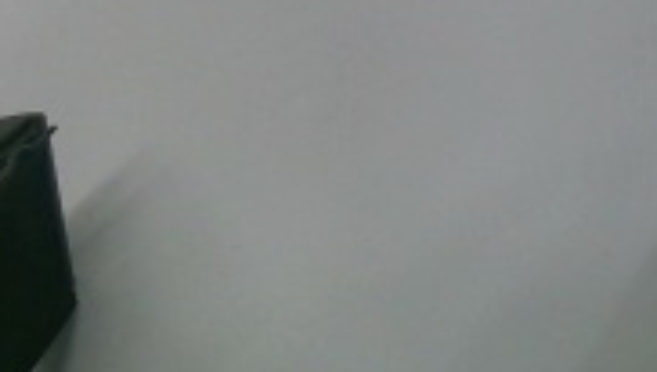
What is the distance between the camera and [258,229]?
0.333 feet

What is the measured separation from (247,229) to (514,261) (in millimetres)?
34

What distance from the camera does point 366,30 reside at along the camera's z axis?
0.110 meters

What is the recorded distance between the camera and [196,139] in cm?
10.6

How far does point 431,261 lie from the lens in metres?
0.098

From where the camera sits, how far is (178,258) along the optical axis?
0.331ft

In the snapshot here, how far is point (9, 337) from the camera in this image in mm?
78

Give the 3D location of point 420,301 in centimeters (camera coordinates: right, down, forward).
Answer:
(1.1, 1.4, 9.6)

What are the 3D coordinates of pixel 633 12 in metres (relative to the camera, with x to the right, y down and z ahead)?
(0.044, -0.025, 0.108)

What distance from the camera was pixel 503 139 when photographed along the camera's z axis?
0.103m

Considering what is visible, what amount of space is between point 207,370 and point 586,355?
0.045m

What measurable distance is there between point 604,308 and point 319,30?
0.054m

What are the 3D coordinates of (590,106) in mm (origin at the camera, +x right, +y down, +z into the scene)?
(36, -11, 104)

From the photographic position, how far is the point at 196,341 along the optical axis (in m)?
0.097

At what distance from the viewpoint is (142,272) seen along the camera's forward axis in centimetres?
10.1

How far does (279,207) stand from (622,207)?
4.4cm

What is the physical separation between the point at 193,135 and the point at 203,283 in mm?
20

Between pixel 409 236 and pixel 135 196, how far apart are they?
0.118 feet
